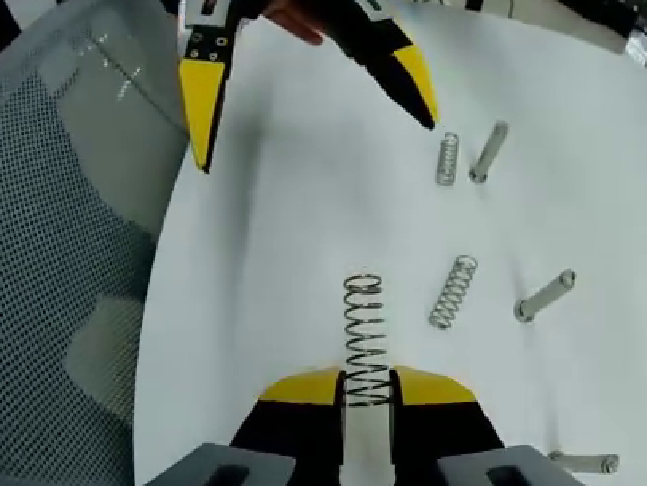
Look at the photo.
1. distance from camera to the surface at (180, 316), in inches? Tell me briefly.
Roughly 8 in.
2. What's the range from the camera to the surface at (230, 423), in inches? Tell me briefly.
Close to 7 in.
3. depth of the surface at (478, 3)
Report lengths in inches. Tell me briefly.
Roughly 20 in from the viewpoint.
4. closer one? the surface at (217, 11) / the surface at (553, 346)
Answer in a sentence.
The nearer one is the surface at (217, 11).
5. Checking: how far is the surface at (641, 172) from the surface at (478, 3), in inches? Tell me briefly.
roughly 19 in
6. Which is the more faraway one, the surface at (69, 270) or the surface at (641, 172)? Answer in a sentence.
That would be the surface at (641, 172).
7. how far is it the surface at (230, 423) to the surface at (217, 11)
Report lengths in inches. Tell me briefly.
Close to 9 in.
